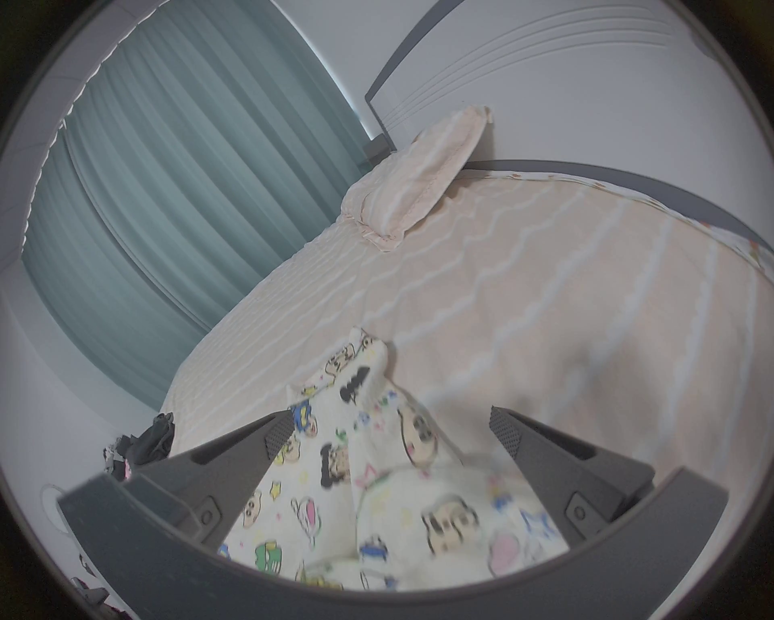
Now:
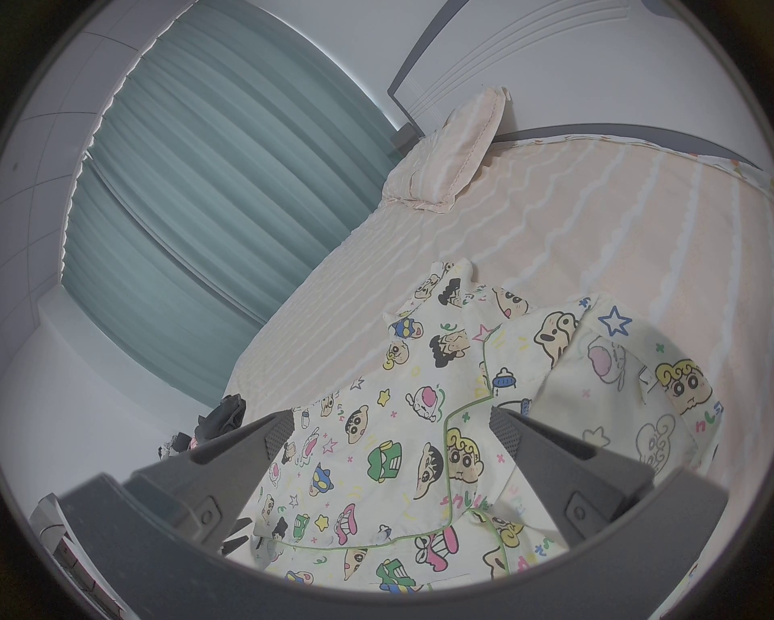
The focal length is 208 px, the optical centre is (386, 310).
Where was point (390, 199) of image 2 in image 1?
[347, 215]
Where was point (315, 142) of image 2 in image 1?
[282, 142]
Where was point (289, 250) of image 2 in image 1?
[240, 254]
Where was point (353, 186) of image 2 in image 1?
[316, 194]
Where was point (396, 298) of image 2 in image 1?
[309, 362]
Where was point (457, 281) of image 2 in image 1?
[366, 373]
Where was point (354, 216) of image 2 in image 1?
[313, 226]
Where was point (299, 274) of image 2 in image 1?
[249, 281]
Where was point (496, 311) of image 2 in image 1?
[395, 446]
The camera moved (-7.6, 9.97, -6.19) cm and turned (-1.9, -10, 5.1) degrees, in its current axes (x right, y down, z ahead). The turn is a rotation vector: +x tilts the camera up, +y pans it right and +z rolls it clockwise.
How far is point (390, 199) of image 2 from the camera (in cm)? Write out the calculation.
Same point in image 1: (347, 215)
Lens distortion: too large to triangulate
Depth by eye ≈ 91.5 cm
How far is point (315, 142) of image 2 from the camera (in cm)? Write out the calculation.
Same point in image 1: (282, 142)
Lens distortion: too large to triangulate
Depth by eye ≈ 107.1 cm
